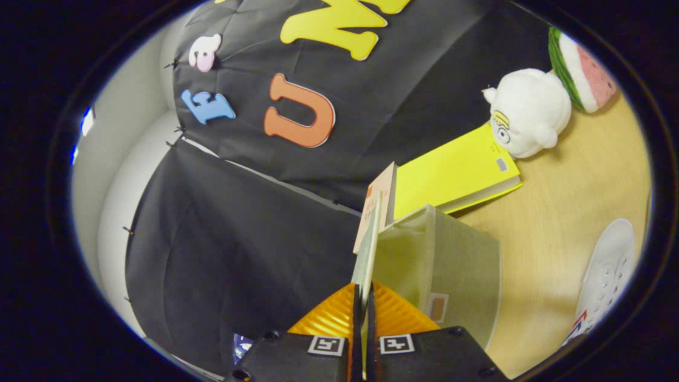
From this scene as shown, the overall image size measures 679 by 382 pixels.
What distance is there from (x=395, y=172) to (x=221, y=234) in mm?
839

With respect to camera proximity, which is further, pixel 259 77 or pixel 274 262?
pixel 274 262

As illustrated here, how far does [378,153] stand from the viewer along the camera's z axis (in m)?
0.692

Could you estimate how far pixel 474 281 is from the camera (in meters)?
0.169

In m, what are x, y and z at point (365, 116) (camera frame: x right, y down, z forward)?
(0.077, -0.276, 0.588)

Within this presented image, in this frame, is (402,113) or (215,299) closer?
(402,113)

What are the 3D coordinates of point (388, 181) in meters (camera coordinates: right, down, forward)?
(0.124, -0.029, 0.485)

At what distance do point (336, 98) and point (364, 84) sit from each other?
11.2 cm

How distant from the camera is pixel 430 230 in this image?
189mm

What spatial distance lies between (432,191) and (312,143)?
534 millimetres

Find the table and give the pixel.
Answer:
(577, 184)

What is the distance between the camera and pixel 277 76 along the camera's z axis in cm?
53.1

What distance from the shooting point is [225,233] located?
2.657 feet

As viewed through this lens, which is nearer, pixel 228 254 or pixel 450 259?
pixel 450 259

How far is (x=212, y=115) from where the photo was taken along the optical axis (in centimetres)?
75.0

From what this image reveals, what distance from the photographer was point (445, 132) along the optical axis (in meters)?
0.523

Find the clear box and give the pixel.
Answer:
(449,269)

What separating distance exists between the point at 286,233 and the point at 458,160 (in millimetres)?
787

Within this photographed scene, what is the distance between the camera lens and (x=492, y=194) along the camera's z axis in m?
0.257
